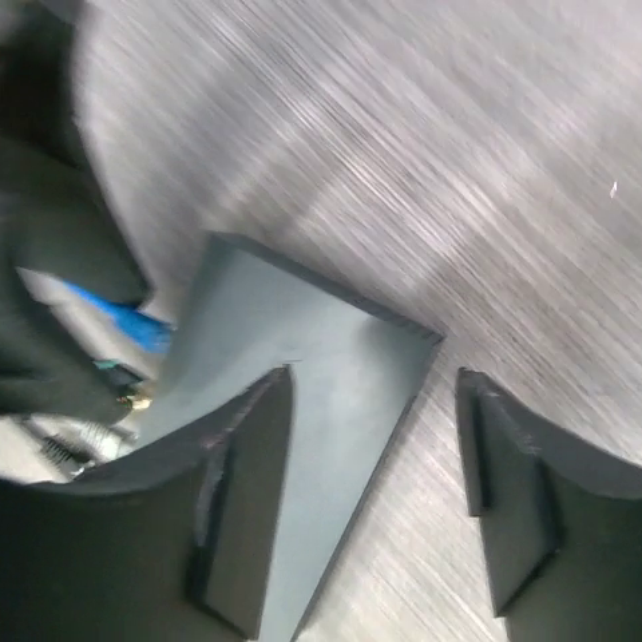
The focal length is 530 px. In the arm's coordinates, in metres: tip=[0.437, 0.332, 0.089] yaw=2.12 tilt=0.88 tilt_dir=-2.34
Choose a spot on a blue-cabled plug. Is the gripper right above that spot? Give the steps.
Blue-cabled plug: pixel (150, 333)
Where the gripper would land: (414, 365)
Offset right in the picture ≈ -0.127 m
Offset up in the picture ≈ 0.009 m
Picture right, in the arm's axes = (cos(yaw), sin(yaw)) = (cos(2.12), sin(2.12)) = (-0.522, 0.853)
Picture up, in the arm's axes = (-sin(yaw), cos(yaw)) = (-0.853, -0.522)
Move = offset right * picture right + offset up * picture up = -0.127 * (-0.522, 0.853) + 0.009 * (-0.853, -0.522) = (0.059, -0.113) m
New position = tip + move = (0.437, 0.332) + (0.059, -0.113) = (0.496, 0.219) m
Length of the move = sqrt(0.059^2 + (-0.113)^2) = 0.127 m
Lined up (within 0.02 m)? 0.127 >= 0.02, so no
